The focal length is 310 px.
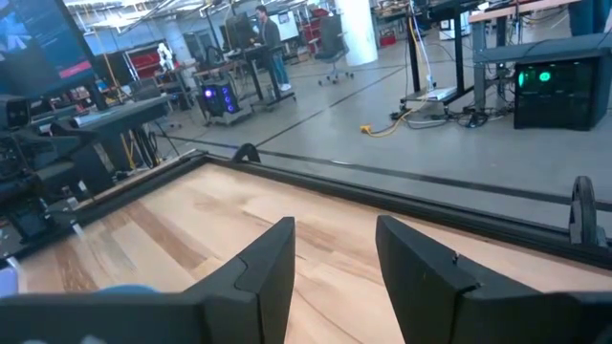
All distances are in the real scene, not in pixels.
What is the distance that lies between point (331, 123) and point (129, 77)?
2.794m

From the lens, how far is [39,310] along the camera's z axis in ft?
0.114

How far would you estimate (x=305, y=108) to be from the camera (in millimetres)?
4133

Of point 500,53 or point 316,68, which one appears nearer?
point 500,53

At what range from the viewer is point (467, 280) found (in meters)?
0.062

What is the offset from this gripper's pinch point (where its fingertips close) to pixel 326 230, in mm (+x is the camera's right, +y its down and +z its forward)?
(15, 57, 307)

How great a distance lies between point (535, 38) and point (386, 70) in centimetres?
225.1

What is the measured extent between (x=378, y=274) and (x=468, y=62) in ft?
11.859

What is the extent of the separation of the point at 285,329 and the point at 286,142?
317.5 centimetres

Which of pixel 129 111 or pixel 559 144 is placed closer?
pixel 129 111

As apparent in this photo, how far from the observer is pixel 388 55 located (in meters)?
5.145

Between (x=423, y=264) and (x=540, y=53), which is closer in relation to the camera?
(x=423, y=264)

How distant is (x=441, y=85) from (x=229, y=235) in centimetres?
337.1

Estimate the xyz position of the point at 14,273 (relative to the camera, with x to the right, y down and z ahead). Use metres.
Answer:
(-0.496, 0.168, 0.523)

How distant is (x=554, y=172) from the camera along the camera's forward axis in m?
1.705

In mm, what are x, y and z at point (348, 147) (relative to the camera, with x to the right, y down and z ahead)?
(360, -236, 2734)

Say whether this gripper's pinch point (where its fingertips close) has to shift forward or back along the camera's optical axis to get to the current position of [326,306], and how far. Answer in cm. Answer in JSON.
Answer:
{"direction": "forward", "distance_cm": 19.6}

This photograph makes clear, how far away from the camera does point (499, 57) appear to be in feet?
7.382

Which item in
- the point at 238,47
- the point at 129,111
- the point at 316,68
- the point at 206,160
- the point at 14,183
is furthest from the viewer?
the point at 316,68

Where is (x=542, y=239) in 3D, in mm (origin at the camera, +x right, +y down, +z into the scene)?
(228, 63, 298)

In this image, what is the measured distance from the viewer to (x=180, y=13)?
4549 mm

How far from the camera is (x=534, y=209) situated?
4.879 ft

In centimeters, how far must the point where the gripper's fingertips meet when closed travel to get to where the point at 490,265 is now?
26.2

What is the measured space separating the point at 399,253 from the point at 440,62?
4.464 m

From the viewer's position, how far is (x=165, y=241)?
499 mm

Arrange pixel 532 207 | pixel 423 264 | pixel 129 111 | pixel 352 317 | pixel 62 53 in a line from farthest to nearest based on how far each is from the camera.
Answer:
pixel 532 207
pixel 129 111
pixel 62 53
pixel 352 317
pixel 423 264

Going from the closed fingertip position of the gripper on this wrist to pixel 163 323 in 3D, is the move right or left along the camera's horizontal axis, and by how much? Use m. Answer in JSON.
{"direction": "left", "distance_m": 0.027}
